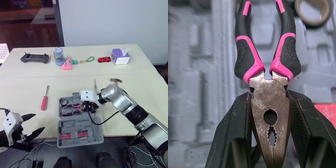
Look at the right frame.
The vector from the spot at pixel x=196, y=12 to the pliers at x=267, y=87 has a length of 4.8 inches.
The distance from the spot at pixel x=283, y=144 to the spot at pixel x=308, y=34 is 4.8 inches.
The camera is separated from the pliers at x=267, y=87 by 3.5 inches.
